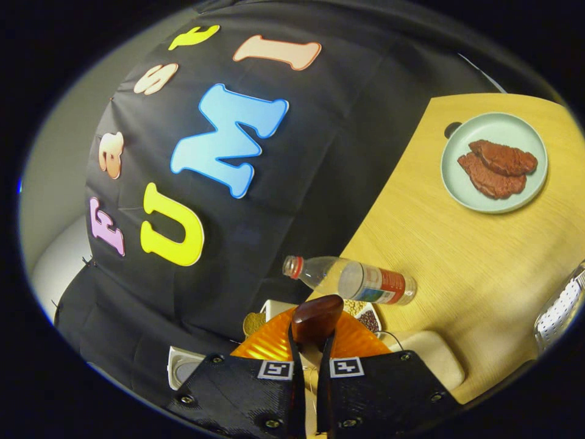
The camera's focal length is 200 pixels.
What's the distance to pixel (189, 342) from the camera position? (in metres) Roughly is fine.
about 0.76 m

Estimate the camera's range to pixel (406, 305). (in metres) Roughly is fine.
about 0.25 m

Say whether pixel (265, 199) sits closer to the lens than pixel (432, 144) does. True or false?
false

